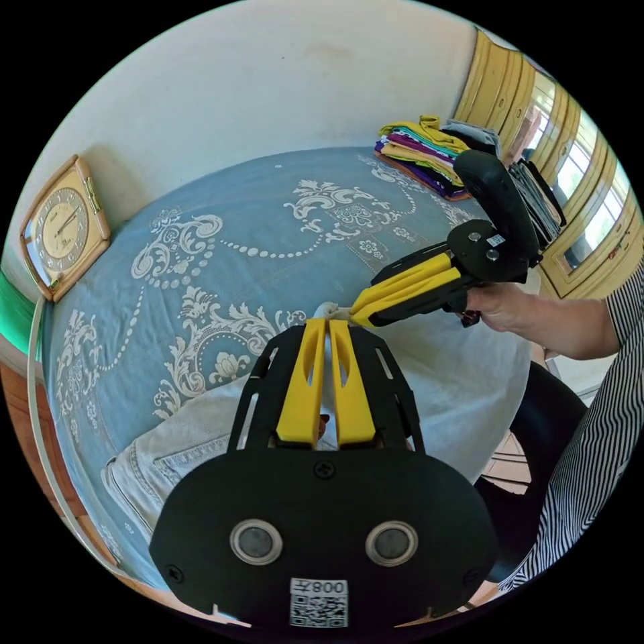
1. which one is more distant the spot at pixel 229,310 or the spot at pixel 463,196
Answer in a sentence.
The spot at pixel 463,196 is further.
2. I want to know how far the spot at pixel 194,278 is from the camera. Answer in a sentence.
That's 340 millimetres.
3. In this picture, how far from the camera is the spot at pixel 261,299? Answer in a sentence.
The spot at pixel 261,299 sits about 334 millimetres away.
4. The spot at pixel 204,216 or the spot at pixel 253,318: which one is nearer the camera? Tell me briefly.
The spot at pixel 253,318, by the look of it.
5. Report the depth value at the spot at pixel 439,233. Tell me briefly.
Looks like 477 millimetres.
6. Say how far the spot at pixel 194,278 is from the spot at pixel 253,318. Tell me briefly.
Somewhere around 177 millimetres.
